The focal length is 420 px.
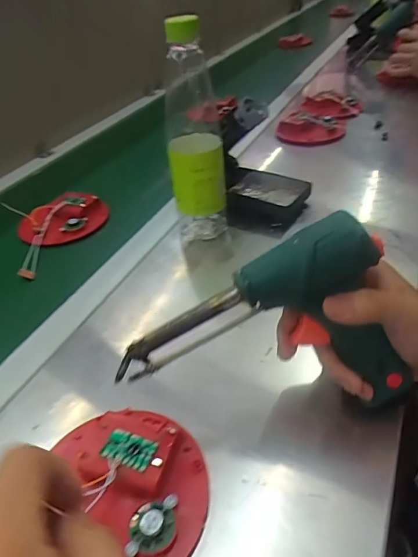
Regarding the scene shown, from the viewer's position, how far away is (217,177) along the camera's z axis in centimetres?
48.6

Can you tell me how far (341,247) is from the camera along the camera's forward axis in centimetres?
26.2

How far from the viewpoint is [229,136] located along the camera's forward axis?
22.14 inches

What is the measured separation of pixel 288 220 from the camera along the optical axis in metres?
0.532

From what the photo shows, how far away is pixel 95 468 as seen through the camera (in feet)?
0.905

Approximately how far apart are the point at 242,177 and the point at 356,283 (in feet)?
1.200

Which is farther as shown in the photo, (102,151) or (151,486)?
(102,151)

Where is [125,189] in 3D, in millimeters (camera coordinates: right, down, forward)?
(-149, -158, 744)

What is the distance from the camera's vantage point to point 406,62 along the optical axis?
945 millimetres

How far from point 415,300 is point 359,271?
44 millimetres

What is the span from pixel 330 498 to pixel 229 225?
37.2 centimetres

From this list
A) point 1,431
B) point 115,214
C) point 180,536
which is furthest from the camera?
point 115,214

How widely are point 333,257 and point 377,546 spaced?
17.9 centimetres

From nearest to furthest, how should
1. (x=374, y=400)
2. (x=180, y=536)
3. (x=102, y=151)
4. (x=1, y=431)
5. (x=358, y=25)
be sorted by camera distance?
(x=180, y=536) < (x=374, y=400) < (x=1, y=431) < (x=102, y=151) < (x=358, y=25)

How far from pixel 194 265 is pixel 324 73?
2.842 feet

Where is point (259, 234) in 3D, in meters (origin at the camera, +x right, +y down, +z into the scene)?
(0.066, -0.058, 0.552)

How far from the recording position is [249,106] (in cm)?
52.1

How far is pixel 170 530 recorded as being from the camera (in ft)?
0.829

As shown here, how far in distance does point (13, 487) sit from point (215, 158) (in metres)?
0.393

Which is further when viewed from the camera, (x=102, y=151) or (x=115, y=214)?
(x=115, y=214)

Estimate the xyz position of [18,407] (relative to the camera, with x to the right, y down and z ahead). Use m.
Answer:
(-0.161, 0.109, 0.354)

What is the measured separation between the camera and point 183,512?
0.862 feet
